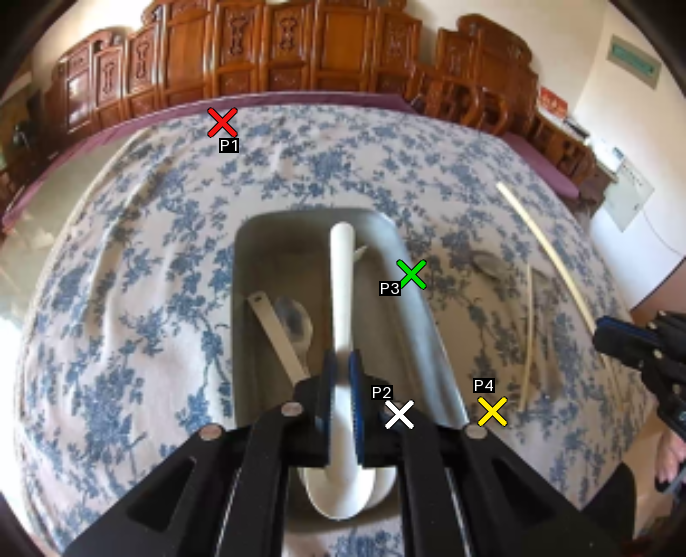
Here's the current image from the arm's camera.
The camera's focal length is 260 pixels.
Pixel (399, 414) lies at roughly 76mm from the camera.
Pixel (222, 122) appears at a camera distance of 405mm.
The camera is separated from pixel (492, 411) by 180mm.
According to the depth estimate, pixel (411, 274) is 180mm from the camera.
